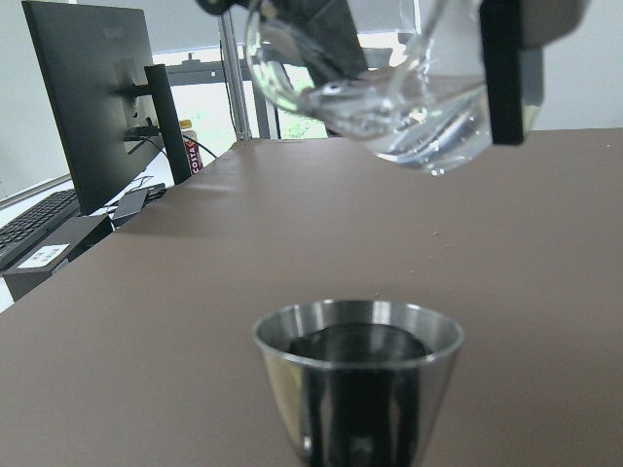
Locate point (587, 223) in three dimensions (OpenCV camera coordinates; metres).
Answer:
(0.375, -0.018, 0.615)

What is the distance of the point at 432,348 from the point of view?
11.4 cm

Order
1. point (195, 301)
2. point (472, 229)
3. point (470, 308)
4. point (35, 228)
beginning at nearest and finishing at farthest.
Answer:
1. point (470, 308)
2. point (195, 301)
3. point (472, 229)
4. point (35, 228)

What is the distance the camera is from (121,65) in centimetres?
88.0

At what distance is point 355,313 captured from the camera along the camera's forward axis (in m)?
0.128

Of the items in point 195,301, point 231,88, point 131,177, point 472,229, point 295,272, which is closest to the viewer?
point 195,301

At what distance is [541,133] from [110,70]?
0.924 meters

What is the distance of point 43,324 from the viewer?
516 mm

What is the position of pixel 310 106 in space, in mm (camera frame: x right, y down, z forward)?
(-1, -33, 114)

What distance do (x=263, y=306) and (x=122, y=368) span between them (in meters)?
0.154

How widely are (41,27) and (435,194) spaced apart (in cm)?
63.7

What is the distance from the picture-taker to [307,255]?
0.607 meters

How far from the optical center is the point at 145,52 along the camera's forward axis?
3.382ft

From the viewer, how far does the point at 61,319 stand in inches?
20.60

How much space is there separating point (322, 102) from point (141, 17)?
1105 mm

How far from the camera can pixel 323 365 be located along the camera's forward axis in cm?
8.7

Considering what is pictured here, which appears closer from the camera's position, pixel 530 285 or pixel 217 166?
pixel 530 285

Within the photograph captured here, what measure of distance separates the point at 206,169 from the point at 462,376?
78.4 centimetres

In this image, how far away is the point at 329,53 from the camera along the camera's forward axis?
0.346 ft

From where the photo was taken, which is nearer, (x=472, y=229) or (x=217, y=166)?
(x=472, y=229)

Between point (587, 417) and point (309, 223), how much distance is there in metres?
0.450

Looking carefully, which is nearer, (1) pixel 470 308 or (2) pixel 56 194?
(1) pixel 470 308

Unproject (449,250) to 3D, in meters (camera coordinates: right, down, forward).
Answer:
(0.177, 0.019, 0.584)
